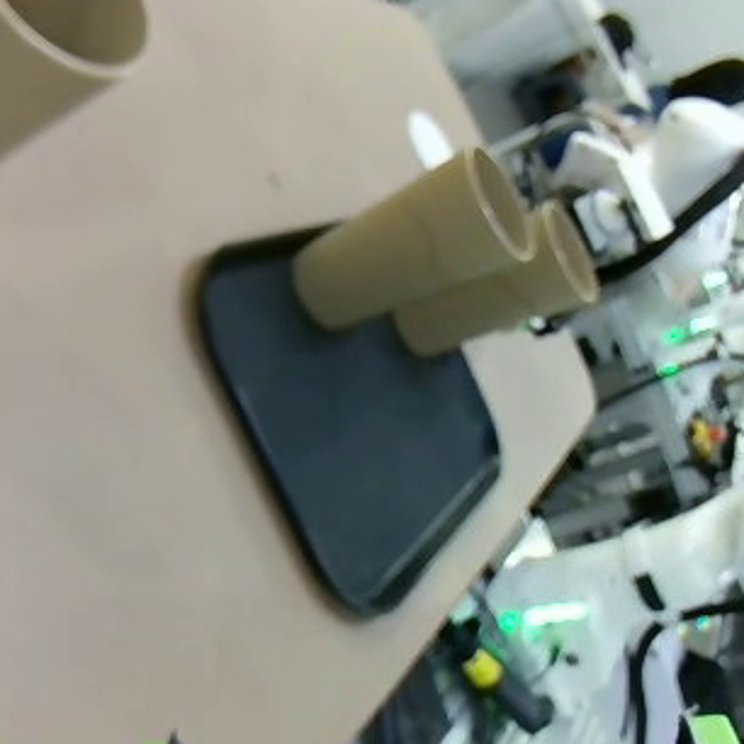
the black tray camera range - 659 millimetres.
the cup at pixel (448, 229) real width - 69 millimetres.
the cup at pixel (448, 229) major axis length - 170 millimetres.
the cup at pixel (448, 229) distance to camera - 555 millimetres.
